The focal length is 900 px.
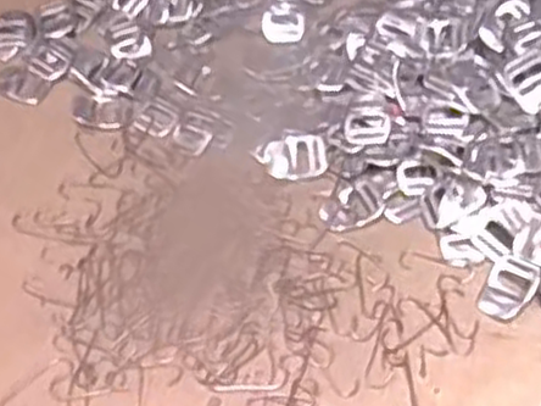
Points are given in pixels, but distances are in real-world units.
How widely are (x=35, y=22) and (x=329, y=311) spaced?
32.1 centimetres

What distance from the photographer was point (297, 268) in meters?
0.532

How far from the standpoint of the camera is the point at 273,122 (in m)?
0.597

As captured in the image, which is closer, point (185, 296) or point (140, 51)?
point (185, 296)

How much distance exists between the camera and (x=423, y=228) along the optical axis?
1.785 feet

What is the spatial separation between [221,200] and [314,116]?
0.290 feet

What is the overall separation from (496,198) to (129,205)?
226 mm

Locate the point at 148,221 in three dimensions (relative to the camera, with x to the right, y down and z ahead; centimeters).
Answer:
(-7.6, 1.1, 56.0)

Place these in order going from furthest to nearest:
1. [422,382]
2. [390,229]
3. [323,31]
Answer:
[323,31]
[390,229]
[422,382]

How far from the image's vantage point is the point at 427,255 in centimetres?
53.4

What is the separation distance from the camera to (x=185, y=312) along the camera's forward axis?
51.8cm

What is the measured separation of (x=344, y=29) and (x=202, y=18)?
0.346 ft

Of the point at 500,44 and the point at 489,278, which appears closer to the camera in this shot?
the point at 489,278

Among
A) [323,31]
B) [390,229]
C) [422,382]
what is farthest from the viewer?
[323,31]

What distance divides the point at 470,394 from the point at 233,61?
291 millimetres

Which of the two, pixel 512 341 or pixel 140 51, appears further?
pixel 140 51

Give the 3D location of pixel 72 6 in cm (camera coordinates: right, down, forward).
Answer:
(-14.7, -14.5, 67.8)

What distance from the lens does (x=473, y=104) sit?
561 millimetres

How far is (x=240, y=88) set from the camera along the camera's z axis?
619 millimetres

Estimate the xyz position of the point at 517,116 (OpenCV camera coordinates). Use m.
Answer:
(0.152, -0.053, 0.552)

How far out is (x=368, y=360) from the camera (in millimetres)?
494

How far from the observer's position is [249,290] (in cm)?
52.4

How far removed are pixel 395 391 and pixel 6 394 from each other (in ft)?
0.694
